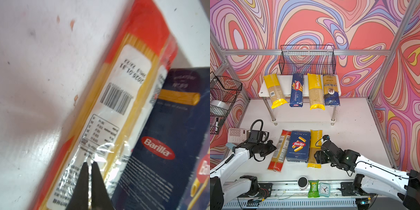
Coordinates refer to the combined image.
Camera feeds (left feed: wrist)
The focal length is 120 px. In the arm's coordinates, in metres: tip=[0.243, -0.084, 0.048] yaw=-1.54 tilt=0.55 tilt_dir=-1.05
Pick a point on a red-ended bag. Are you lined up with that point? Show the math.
Red-ended bag: pixel (119, 91)
Where the gripper would land: (78, 157)
Gap right in the image ≈ 0.043 m
Gap up in the image ≈ 0.056 m
Image right, in the arm's axes = (cos(yaw), sin(yaw)) = (cos(-1.54), sin(-1.54)) = (0.031, -1.000)
Image up, in the arm's axes = (-sin(yaw), cos(yaw)) = (1.000, 0.031)
Move = gap right * image right + gap up * image up = 0.043 * (0.031, -1.000) + 0.056 * (1.000, 0.031) = (0.057, -0.041) m
Goal = tip + move = (0.243, -0.084) + (0.057, -0.041) = (0.300, -0.125) m
Length of the move = sqrt(0.057^2 + (-0.041)^2) = 0.070 m
Lined up (within 0.02 m)? 0.070 >= 0.02, so no
